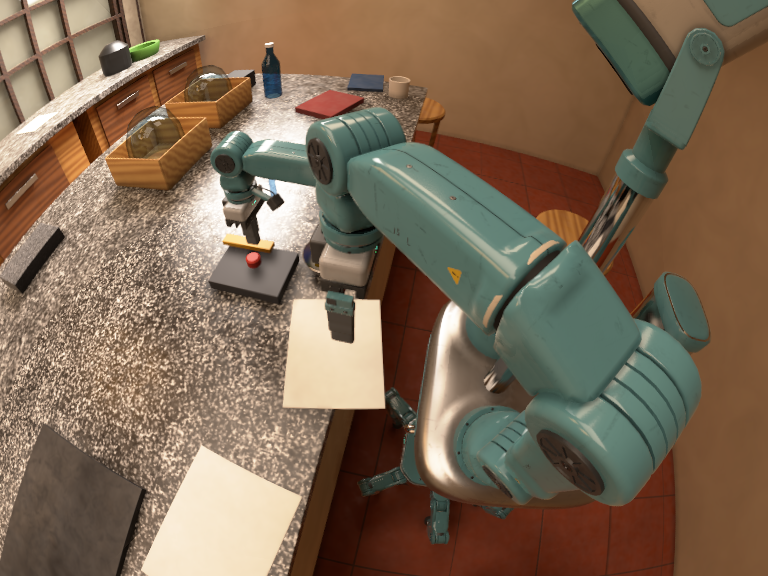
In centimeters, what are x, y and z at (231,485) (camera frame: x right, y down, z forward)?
(-27.8, 36.0, 53.9)

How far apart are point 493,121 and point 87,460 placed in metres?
3.531

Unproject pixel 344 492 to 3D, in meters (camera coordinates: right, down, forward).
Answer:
(-0.167, 0.863, 1.329)

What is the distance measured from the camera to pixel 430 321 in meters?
1.895

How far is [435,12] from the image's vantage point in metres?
2.288

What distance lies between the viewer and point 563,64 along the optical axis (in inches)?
92.93

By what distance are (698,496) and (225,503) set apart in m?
2.107

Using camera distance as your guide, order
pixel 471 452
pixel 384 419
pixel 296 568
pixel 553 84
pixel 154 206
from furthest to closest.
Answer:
1. pixel 553 84
2. pixel 384 419
3. pixel 154 206
4. pixel 296 568
5. pixel 471 452

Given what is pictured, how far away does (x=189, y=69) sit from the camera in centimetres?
265.6

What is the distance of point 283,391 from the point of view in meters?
0.669

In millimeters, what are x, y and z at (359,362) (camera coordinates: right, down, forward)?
(-50, 153, 719)

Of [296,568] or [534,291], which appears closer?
[534,291]

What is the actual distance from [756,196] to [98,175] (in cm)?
312.6

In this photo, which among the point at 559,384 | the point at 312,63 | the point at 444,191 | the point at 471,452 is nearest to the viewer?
the point at 559,384

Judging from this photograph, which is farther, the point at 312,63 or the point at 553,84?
the point at 312,63

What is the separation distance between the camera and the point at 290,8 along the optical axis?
2.405 m

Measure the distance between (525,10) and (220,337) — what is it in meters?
3.092

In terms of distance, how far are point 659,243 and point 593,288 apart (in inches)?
103.26

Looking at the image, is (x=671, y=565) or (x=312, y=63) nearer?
(x=671, y=565)

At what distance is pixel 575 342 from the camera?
0.524 ft

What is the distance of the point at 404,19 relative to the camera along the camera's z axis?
2.385 meters

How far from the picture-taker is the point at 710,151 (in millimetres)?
1438

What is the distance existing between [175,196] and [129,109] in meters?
2.104
